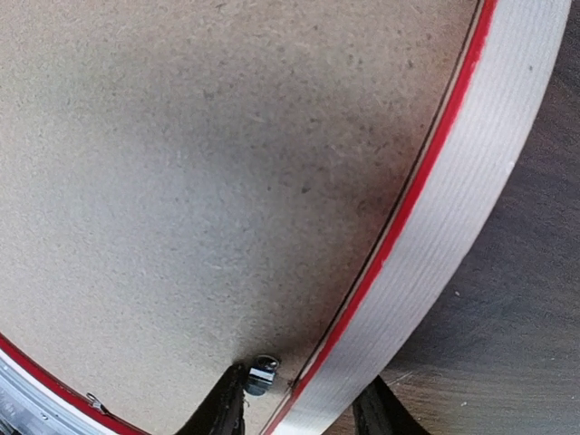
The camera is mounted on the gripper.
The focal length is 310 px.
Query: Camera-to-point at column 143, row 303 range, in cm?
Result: About 9.0 centimeters.
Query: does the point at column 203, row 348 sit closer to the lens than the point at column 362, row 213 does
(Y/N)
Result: N
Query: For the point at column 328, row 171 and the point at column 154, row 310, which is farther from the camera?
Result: The point at column 154, row 310 is further away.
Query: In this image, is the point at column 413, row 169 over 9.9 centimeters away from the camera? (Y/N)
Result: N
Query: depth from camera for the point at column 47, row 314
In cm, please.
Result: Estimated at 10.7 centimeters.
